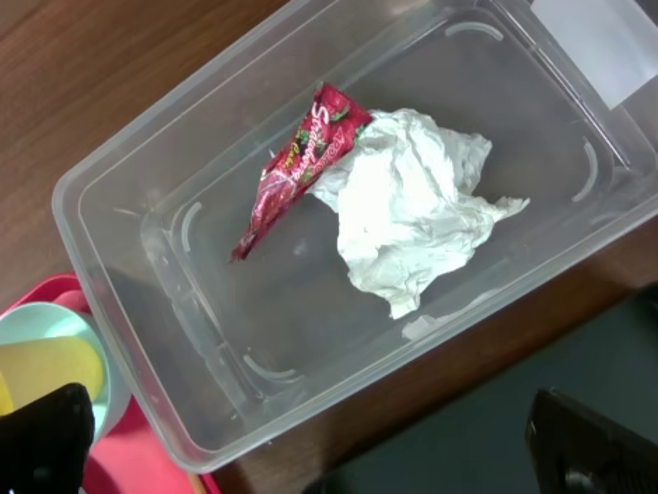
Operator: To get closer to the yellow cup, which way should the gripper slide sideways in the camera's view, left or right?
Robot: Left
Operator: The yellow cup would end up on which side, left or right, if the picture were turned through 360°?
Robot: Left
